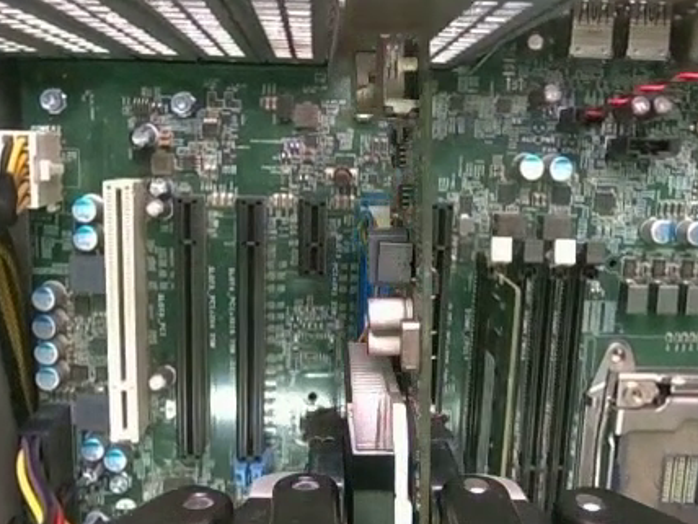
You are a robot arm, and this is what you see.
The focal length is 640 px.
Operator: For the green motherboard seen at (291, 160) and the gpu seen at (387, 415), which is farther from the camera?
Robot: the green motherboard
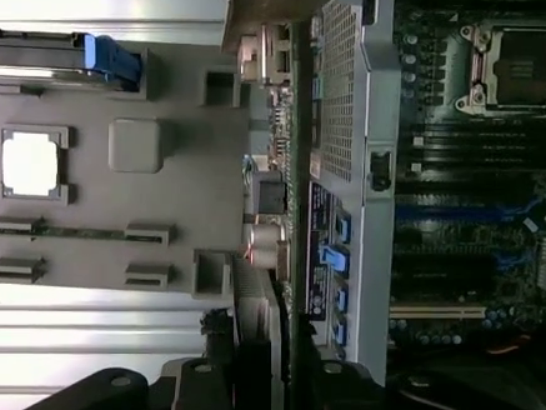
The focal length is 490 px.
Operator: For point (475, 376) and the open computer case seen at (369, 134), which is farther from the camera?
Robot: point (475, 376)
